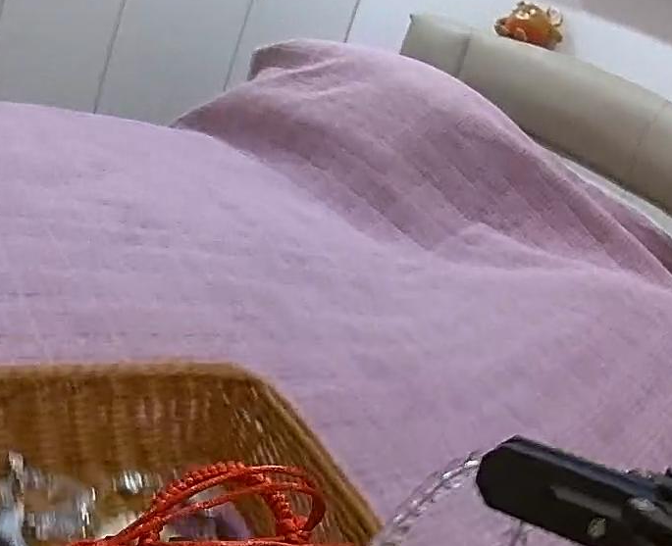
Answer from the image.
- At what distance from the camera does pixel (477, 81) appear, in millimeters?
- Estimated at 1749mm.
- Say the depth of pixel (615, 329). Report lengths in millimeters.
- Depth: 782mm.
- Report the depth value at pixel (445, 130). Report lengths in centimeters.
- Roughly 125.0cm from the viewpoint.
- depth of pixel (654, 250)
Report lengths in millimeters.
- Pixel (654, 250) sits about 1213mm away.
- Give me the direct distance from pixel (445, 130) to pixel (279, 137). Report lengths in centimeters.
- Roughly 40.7cm.
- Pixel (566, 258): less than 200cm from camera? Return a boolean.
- True
